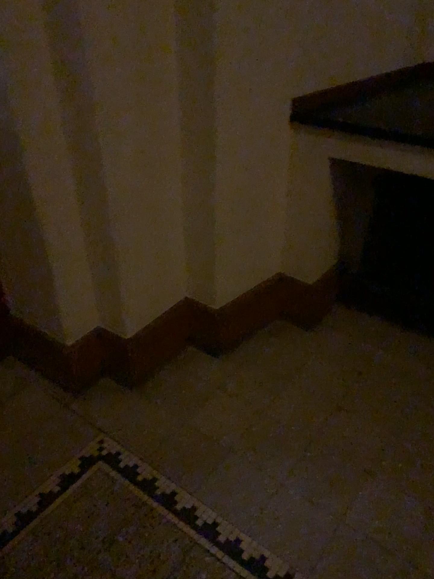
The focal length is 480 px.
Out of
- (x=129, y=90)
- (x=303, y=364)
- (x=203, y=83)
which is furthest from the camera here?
(x=303, y=364)

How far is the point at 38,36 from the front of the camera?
1.23 meters

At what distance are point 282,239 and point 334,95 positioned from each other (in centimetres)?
60

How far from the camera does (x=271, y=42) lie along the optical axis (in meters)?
1.52

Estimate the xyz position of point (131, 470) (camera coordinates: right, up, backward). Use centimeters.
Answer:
(-27, -60, -154)

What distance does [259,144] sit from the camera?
66.8 inches

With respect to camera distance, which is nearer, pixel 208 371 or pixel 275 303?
pixel 208 371

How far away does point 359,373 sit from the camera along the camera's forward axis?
6.26 ft

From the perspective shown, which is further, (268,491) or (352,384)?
(352,384)

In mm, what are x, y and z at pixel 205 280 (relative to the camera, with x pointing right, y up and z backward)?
(-40, 11, -1859)

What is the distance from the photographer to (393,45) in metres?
2.02

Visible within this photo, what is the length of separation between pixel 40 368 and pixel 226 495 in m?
0.91

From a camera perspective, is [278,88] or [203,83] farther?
[278,88]

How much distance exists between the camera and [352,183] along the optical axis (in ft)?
6.66

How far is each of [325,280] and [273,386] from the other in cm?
55

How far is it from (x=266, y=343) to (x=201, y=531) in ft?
2.83

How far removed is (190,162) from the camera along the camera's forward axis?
1.66 metres

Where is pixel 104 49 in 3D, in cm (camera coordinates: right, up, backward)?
(-29, 61, -125)

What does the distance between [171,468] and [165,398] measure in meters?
0.31

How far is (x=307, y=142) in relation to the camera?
5.76 feet

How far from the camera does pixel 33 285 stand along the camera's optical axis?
5.66 ft

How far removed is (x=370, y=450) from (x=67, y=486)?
99 cm

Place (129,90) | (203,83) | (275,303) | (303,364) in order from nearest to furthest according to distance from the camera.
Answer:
1. (129,90)
2. (203,83)
3. (303,364)
4. (275,303)
